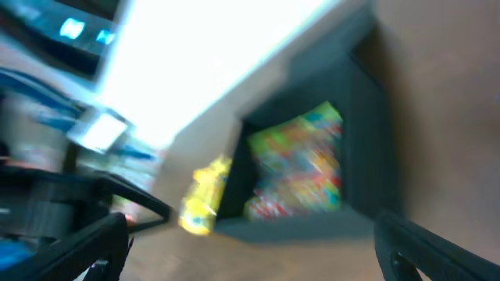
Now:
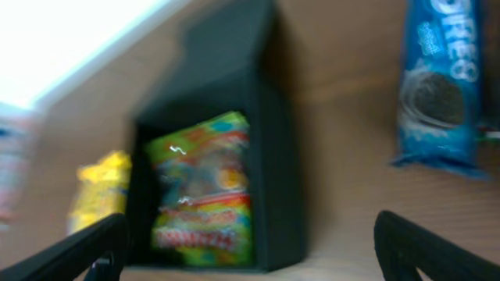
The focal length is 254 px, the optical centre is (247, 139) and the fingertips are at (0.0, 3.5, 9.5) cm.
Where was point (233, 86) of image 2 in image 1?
[327, 78]
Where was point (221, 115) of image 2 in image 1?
[315, 108]
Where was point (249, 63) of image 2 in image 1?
[344, 53]
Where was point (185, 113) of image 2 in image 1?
[283, 105]
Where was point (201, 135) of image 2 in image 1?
[296, 126]
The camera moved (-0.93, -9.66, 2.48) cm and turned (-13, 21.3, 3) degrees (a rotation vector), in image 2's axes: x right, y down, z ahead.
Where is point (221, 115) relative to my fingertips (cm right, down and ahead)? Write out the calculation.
In image 1: (315, 108)
Lens distortion: small
Without the rotation = (315, 108) rotated by (13, -21.3, -3) degrees = (216, 47)
Shift in y = 47 − 115 = -68 px
Pixels from centre = 47 − 139 = -92 px
Depth = (focal length × move down − pixels from centre × move ahead) ÷ shift = (254 × (-9.66) − (-92) × 2.48) ÷ (-68) = (-2453.64 − (-228.16)) ÷ (-68) = -2225.48 ÷ (-68) = 32.7 cm
Right of the camera = (x − centre x) × depth ÷ focal length = (221 − 247) × 32.7 ÷ 254 = -3.3 cm
Down from the camera = (y − centre y) × depth ÷ focal length = (115 − 139) × 32.7 ÷ 254 = -3.1 cm
From the fingertips = (right, down, depth) − fingertips = (-3.3, -3.1, 32.7) − (0.0, 3.5, 9.5) = (-3.3, -6.6, 23.2) cm
Is that point where the fingertips would close? no
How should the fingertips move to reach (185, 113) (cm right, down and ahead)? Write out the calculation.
In image 1: (283, 105)
Lens distortion: small
Without the rotation = (283, 105) rotated by (13, -21.3, -3) degrees = (183, 42)
Shift in y = 42 − 113 = -71 px
Pixels from centre = 42 − 139 = -97 px
Depth = (focal length × move down − pixels from centre × move ahead) ÷ shift = (254 × (-9.66) − (-97) × 2.48) ÷ (-71) = (-2453.64 − (-240.56)) ÷ (-71) = -2213.08 ÷ (-71) = 31.2 cm
Right of the camera = (x − centre x) × depth ÷ focal length = (185 − 247) × 31.2 ÷ 254 = -7.6 cm
Down from the camera = (y − centre y) × depth ÷ focal length = (113 − 139) × 31.2 ÷ 254 = -3.2 cm
From the fingertips = (right, down, depth) − fingertips = (-7.6, -3.2, 31.2) − (0.0, 3.5, 9.5) = (-7.6, -6.7, 21.7) cm
Is that point where the fingertips would close? no
